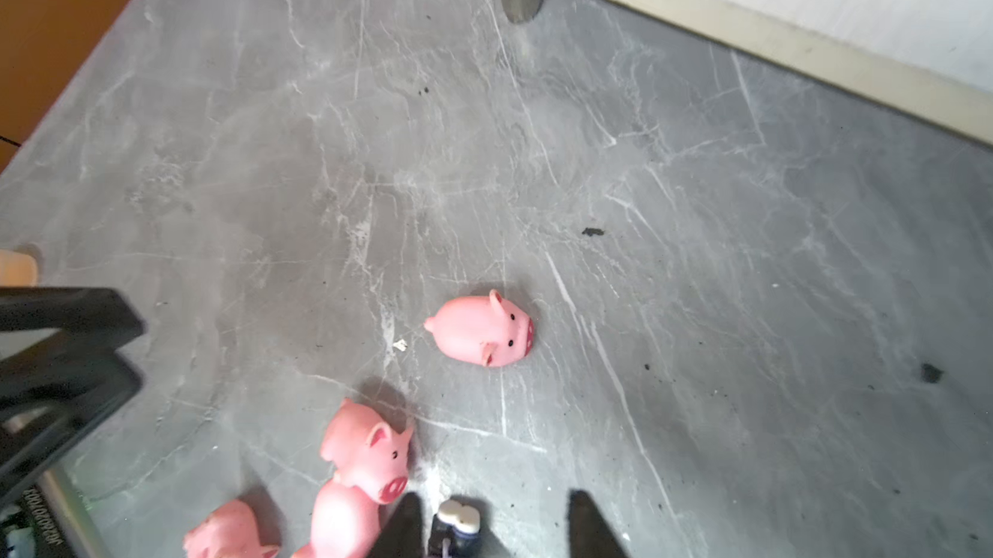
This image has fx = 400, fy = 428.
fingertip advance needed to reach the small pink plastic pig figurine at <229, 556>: 0.055 meters.
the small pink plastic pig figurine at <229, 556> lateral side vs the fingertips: Left.
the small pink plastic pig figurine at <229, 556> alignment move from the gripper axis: 0.123 meters left; 0.107 meters down.
